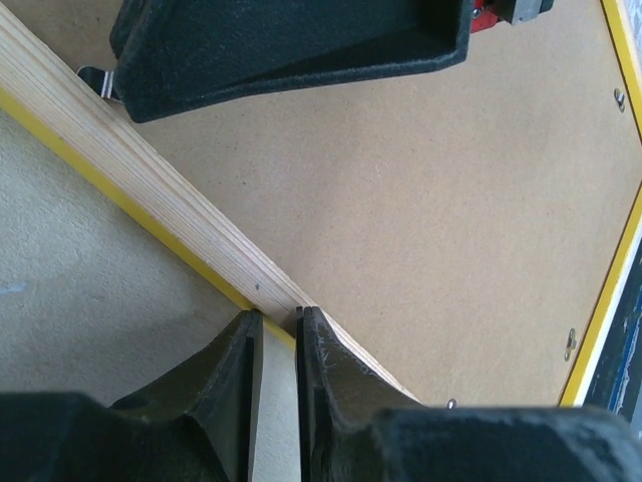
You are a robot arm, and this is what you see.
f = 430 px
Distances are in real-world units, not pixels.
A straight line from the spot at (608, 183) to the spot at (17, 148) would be 376 millimeters long.
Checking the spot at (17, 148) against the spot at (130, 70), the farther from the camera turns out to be the spot at (17, 148).
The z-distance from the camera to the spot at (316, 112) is 162 millimeters.
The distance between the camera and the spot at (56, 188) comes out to 118 millimeters.
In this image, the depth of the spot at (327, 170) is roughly 167 millimeters.
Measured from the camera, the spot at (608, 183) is 336 millimeters away.
